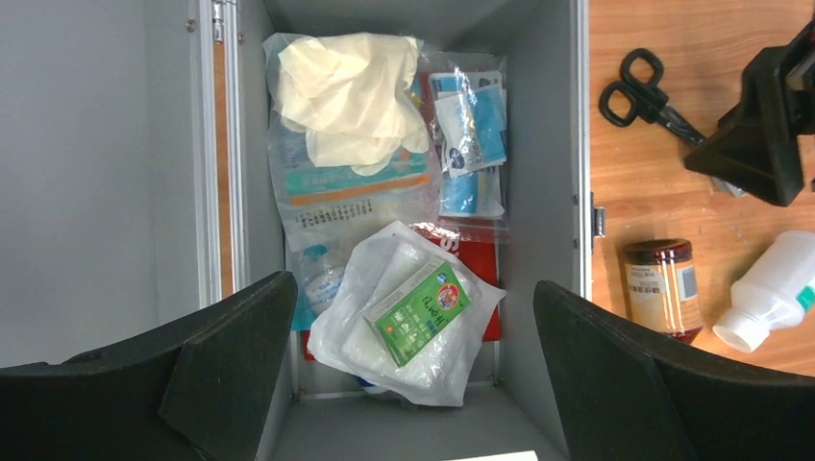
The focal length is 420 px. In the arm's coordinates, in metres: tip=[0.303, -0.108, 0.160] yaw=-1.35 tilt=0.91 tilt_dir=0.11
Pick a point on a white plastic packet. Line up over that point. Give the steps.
White plastic packet: at (391, 254)
Going straight down, the gripper lands at: (391, 270)
Gap right in the picture ≈ 0.000 m
Gap up in the picture ≈ 0.009 m
Picture right, in the arm's axes = (cos(yaw), sin(yaw)) = (cos(-1.35), sin(-1.35)) = (0.219, -0.976)
Picture up, in the arm's axes = (-sin(yaw), cos(yaw)) = (0.976, 0.219)
Move = gap right · picture right + gap up · picture up = 0.000 · (0.219, -0.976) + 0.009 · (0.976, 0.219) = (0.009, 0.002) m
Goal = tip + move = (0.303, -0.108) + (0.009, 0.002) = (0.312, -0.106) m
Distance to move = √(0.009² + 0.002²) = 0.009 m
Lined up already (within 0.02 m)? 0.009 < 0.02, so yes
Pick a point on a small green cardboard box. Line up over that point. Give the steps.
Small green cardboard box: at (426, 303)
Going straight down, the gripper lands at: (391, 270)
Gap right in the picture ≈ 0.019 m
Gap up in the picture ≈ -0.017 m
Picture right, in the arm's axes = (cos(yaw), sin(yaw)) = (cos(-1.35), sin(-1.35)) = (0.219, -0.976)
Picture up, in the arm's axes = (-sin(yaw), cos(yaw)) = (0.976, 0.219)
Move = gap right · picture right + gap up · picture up = 0.019 · (0.219, -0.976) + (-0.017) · (0.976, 0.219) = (-0.012, -0.022) m
Goal = tip + move = (0.303, -0.108) + (-0.012, -0.022) = (0.291, -0.130) m
Distance to move = √((-0.012)² + (-0.022)²) = 0.025 m
Lined up already (within 0.02 m)? 0.025 ≥ 0.02, so no
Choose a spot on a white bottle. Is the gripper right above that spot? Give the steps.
White bottle: at (774, 292)
Going straight down, the gripper lands at: (391, 270)
Gap right in the picture ≈ 0.283 m
Gap up in the picture ≈ -0.013 m
Picture right, in the arm's axes = (cos(yaw), sin(yaw)) = (cos(-1.35), sin(-1.35)) = (0.219, -0.976)
Picture up, in the arm's axes = (-sin(yaw), cos(yaw)) = (0.976, 0.219)
Move = gap right · picture right + gap up · picture up = 0.283 · (0.219, -0.976) + (-0.013) · (0.976, 0.219) = (0.049, -0.279) m
Goal = tip + move = (0.303, -0.108) + (0.049, -0.279) = (0.352, -0.387) m
Distance to move = √(0.049² + (-0.279)²) = 0.283 m
Lined up (within 0.02 m)? 0.283 ≥ 0.02, so no
